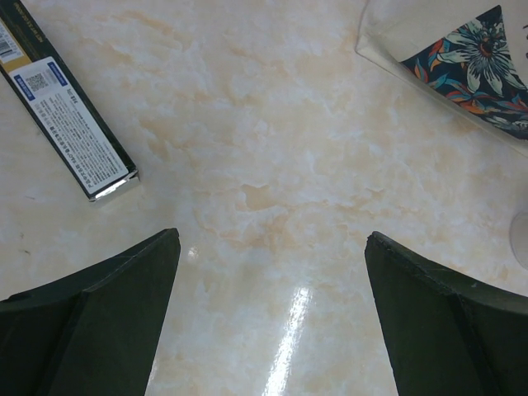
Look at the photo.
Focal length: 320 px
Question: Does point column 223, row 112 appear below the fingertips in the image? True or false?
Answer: false

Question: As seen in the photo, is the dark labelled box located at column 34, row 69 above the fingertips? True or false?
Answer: true

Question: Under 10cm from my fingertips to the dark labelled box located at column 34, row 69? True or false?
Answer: false

